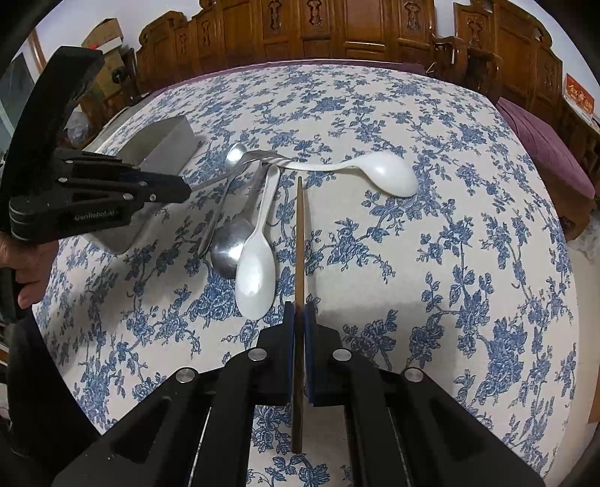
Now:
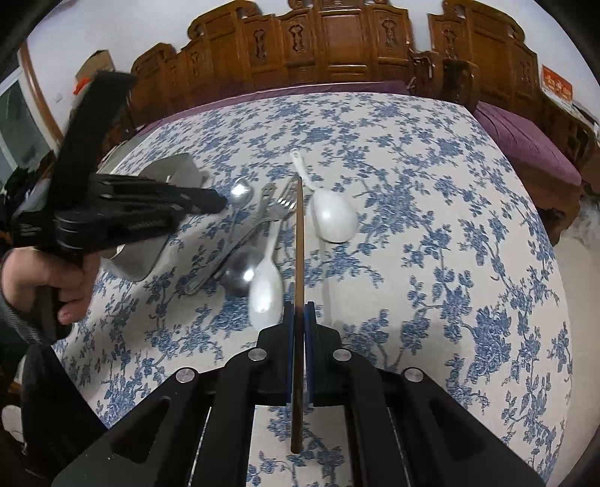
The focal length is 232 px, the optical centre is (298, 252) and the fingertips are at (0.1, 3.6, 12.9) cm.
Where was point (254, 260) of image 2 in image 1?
[245, 237]
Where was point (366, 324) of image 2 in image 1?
[371, 326]
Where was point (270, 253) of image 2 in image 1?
[262, 227]
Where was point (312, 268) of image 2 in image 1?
[312, 251]
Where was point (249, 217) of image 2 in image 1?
[243, 187]
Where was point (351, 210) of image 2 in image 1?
[362, 188]
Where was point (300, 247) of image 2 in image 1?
[301, 227]
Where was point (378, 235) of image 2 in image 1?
[392, 219]
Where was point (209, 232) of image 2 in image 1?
[198, 201]
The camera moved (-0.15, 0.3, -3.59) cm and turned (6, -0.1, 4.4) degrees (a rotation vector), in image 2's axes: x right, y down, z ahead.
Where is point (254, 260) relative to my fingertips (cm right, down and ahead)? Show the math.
Match in image 1: (245, 237)
Lens distortion: small
Corrected for the turn = (245, 237) rotated by (-6, 0.1, -4.4) degrees = (245, 265)
Parallax in x = 245 - 254 = -9 px, too small to triangulate
Depth ≈ 22.4 cm
Right of the camera = (x - centre x) * depth / focal length = (254 - 298) * 22.4 / 232 = -4.2 cm
Down from the camera = (y - centre y) * depth / focal length = (260 - 252) * 22.4 / 232 = 0.8 cm
From the fingertips = (right, down, depth) - fingertips = (-4.2, 0.8, 22.4) - (0.1, 3.6, 12.9) = (-4.3, -2.8, 9.5) cm
Is that point where the fingertips would close? no
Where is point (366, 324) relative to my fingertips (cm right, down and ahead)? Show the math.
Match in image 1: (371, 326)
Lens distortion: small
Corrected for the turn = (371, 326) rotated by (-6, 0.1, -4.4) degrees = (381, 348)
Parallax in y = 348 - 324 = 24 px
Pixels from centre = 348 - 252 = 96 px
Depth = (focal length * move down - pixels from centre * move ahead) / parallax = (232 * 0.3 - 96 * (-3.59)) / 24 = (69.6 - (-344.64)) / 24 = 414.24 / 24 = 17.3 cm
Right of the camera ≈ 5.4 cm
Down from the camera ≈ 5.7 cm
From the fingertips = (right, down, depth) - fingertips = (5.4, 5.7, 17.3) - (0.1, 3.6, 12.9) = (5.3, 2.1, 4.4) cm
Is that point where the fingertips would close? no
